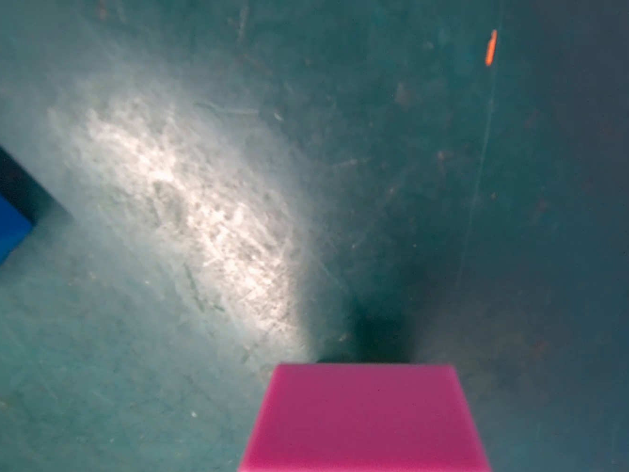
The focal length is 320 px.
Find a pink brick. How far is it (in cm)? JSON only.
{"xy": [341, 463], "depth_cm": 5.5}
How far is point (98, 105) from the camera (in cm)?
7.7
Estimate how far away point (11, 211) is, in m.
0.09
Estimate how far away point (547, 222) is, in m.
0.09
